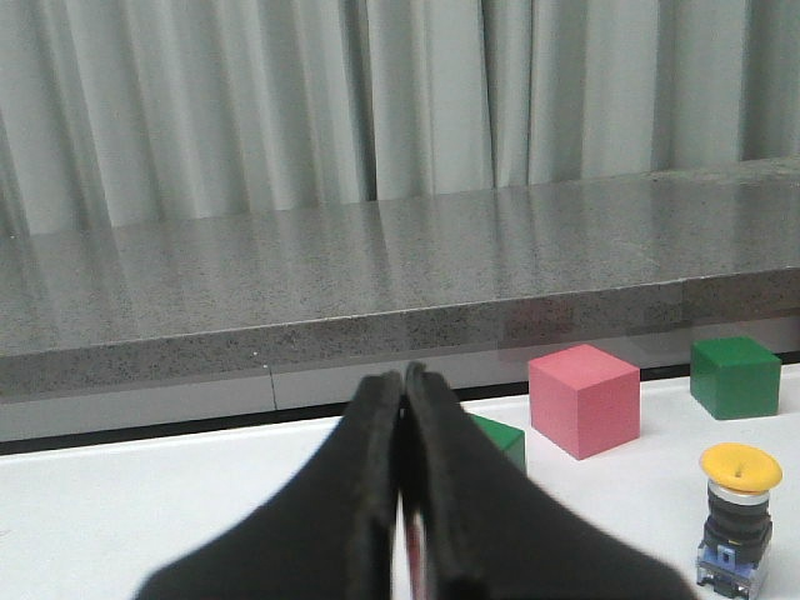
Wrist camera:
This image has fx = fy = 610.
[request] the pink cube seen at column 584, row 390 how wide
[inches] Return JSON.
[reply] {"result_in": 3}
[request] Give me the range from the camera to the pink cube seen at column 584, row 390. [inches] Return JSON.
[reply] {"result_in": 18}
